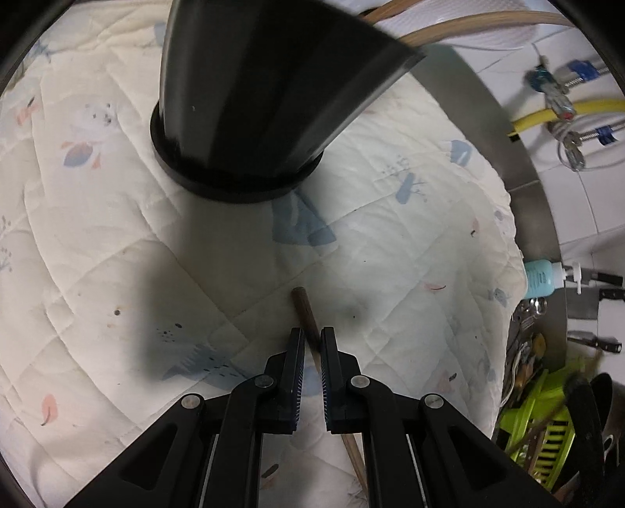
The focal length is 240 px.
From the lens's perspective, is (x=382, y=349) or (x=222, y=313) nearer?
(x=222, y=313)

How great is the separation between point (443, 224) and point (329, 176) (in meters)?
0.130

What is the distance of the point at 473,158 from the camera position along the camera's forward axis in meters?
0.236

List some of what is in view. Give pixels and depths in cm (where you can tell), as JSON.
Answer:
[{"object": "green rack", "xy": [547, 422]}, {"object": "brown chopstick", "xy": [303, 309], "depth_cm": 12.3}]

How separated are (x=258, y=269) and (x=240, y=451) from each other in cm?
8.6

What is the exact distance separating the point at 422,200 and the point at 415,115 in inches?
3.65

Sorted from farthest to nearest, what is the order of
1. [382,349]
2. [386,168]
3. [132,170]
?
1. [386,168]
2. [382,349]
3. [132,170]

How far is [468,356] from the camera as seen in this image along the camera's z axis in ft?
0.660

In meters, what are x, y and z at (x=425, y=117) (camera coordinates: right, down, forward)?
(0.115, -0.160, 0.192)

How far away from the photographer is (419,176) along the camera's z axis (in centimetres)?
20.3

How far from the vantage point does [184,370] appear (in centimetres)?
9.2

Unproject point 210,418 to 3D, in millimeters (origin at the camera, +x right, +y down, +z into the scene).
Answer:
(-33, 47, 62)

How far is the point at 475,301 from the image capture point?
223 millimetres

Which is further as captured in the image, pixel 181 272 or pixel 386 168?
pixel 386 168

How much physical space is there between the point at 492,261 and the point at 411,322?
204mm

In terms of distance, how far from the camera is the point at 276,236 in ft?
0.413

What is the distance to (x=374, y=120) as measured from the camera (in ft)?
0.612

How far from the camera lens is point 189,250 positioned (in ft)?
0.338
